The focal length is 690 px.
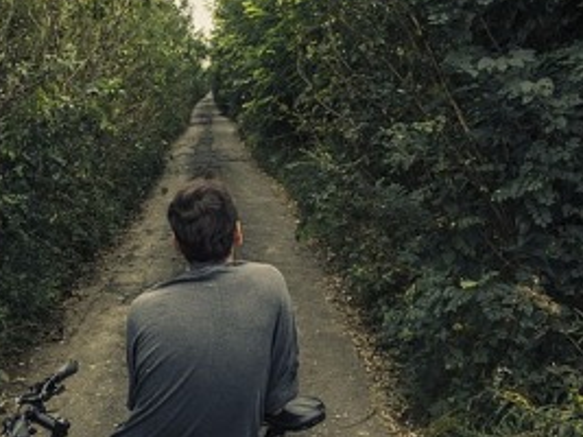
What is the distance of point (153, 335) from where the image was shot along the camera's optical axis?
232cm

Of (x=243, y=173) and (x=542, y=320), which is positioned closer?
(x=542, y=320)

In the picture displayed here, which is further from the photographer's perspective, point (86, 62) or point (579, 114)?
point (86, 62)

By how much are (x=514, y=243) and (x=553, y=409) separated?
1355 millimetres

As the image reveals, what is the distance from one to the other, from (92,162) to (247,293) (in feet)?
26.9

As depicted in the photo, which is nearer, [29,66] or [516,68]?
[516,68]

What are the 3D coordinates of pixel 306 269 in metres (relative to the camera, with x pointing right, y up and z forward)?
(0.12, -0.69, 9.39)

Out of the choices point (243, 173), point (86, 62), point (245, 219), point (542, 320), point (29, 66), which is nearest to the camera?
point (542, 320)

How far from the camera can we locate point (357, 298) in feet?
25.7

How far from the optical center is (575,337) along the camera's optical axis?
4.48 metres

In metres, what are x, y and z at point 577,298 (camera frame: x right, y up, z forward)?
(1.70, -0.50, 4.71)

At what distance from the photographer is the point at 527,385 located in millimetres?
4475

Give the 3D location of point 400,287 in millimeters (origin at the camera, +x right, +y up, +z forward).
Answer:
(984, -681, 7060)

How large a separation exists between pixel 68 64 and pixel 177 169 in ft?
41.2

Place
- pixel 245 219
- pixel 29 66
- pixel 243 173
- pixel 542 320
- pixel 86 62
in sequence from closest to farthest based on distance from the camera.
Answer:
pixel 542 320 < pixel 29 66 < pixel 86 62 < pixel 245 219 < pixel 243 173

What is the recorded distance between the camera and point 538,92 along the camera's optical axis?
14.9 ft

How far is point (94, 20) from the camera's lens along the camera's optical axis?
8.55 m

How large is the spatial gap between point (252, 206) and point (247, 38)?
369cm

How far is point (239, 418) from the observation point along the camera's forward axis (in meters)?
2.37

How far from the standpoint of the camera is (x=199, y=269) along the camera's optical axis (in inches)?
95.5

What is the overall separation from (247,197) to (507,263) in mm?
9627

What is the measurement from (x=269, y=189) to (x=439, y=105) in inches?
405

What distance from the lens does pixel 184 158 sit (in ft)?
69.7
